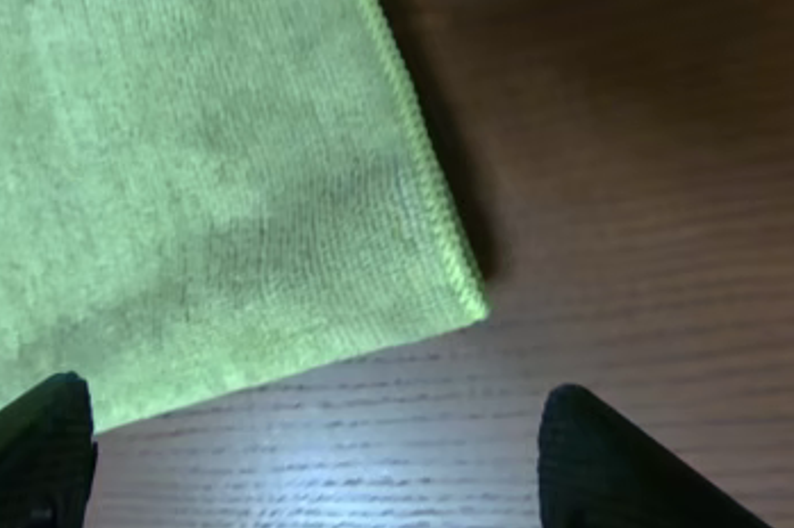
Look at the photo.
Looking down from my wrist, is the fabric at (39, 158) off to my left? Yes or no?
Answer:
Yes
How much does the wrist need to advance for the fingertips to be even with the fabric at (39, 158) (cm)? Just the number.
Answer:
12.0
